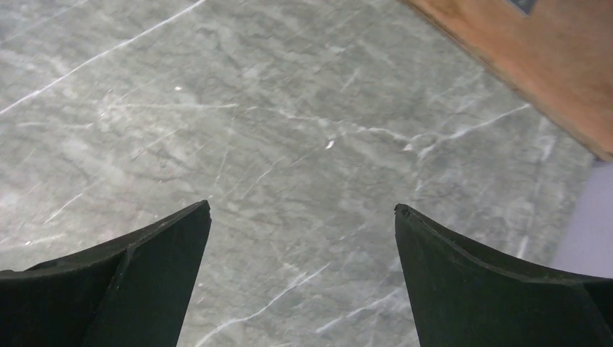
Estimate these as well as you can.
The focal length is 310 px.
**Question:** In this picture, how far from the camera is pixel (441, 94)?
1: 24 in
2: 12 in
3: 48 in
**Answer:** 2

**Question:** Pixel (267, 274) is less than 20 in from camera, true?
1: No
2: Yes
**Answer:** 2

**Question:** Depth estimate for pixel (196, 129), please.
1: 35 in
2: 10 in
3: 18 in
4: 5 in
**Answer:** 2

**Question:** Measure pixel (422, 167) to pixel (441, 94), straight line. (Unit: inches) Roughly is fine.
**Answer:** 3 in.

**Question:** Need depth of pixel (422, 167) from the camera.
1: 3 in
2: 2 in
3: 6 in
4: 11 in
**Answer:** 4

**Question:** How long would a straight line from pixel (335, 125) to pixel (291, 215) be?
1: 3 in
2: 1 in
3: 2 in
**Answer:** 1

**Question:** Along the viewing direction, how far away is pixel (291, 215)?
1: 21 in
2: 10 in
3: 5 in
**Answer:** 2

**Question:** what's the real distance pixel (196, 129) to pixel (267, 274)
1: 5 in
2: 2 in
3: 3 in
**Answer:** 1

